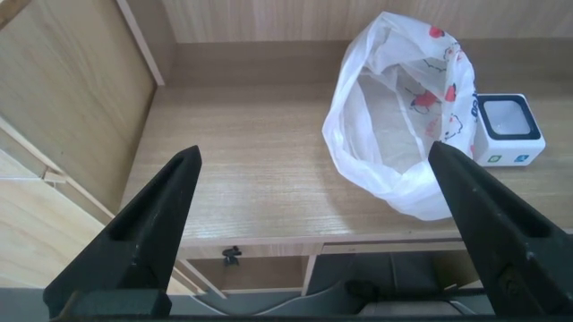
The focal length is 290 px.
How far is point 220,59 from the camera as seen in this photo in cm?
64.8

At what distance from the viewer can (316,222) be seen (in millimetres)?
439

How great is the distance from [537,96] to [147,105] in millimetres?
802

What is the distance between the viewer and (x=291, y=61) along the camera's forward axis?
2.128 feet

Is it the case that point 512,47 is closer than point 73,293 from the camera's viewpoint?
No

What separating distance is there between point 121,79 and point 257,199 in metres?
0.308

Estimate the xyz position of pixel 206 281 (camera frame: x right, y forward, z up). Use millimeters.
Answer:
(-217, 804, -314)

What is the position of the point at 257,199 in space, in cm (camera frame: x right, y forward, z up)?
(-4.3, 45.8, -4.9)

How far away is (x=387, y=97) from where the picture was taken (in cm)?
58.1

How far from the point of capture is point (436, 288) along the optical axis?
1.076 meters

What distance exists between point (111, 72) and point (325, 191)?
1.283ft

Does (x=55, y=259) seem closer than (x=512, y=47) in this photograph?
Yes

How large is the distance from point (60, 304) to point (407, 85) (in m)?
0.632

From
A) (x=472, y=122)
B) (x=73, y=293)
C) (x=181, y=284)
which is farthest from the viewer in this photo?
(x=181, y=284)

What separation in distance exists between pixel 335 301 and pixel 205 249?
70.9cm

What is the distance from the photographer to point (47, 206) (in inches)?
16.16

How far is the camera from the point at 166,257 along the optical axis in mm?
95

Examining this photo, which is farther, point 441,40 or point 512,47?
point 512,47

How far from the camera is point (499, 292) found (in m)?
0.086

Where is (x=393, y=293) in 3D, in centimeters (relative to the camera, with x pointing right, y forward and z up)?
(39.6, 106.1, -46.1)

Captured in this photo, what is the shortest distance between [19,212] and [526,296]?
22.76 inches

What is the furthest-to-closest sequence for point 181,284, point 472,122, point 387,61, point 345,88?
1. point 181,284
2. point 387,61
3. point 345,88
4. point 472,122

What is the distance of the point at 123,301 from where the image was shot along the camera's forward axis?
63 millimetres
